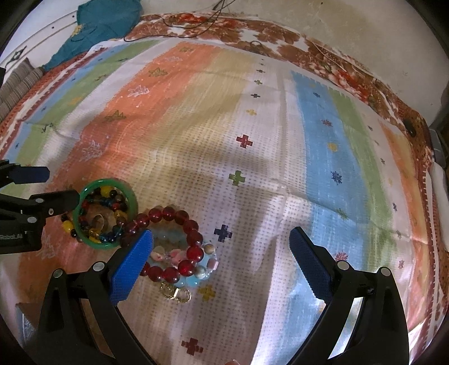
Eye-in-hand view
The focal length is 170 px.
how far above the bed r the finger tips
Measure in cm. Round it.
2cm.
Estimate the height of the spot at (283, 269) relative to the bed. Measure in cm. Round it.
0cm.
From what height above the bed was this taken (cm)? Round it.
15cm.
